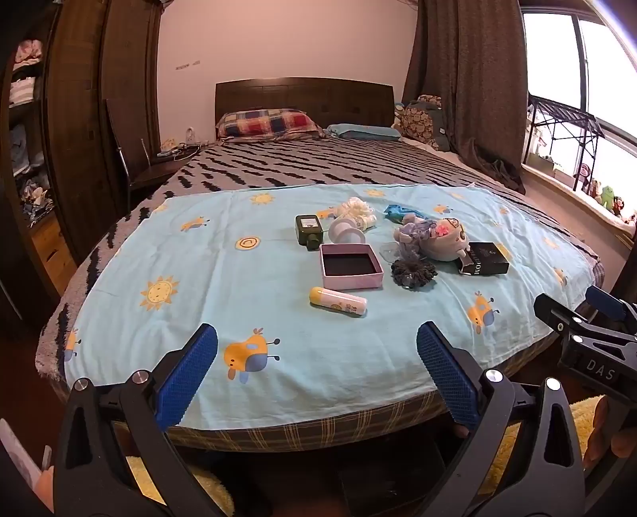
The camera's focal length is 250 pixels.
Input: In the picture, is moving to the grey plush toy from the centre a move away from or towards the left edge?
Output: away from
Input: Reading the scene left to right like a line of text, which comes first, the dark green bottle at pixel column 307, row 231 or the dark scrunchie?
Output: the dark green bottle
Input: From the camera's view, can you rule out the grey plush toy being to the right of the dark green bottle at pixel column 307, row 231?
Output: no
